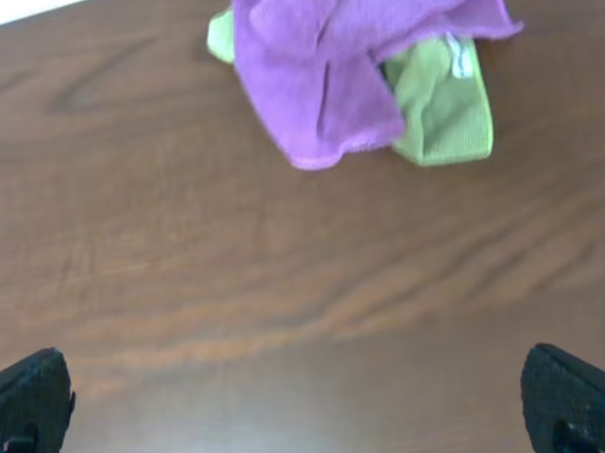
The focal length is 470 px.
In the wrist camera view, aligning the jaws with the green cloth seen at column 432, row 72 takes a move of 10.1 cm right and 2.6 cm up.
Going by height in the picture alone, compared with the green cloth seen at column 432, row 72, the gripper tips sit lower.
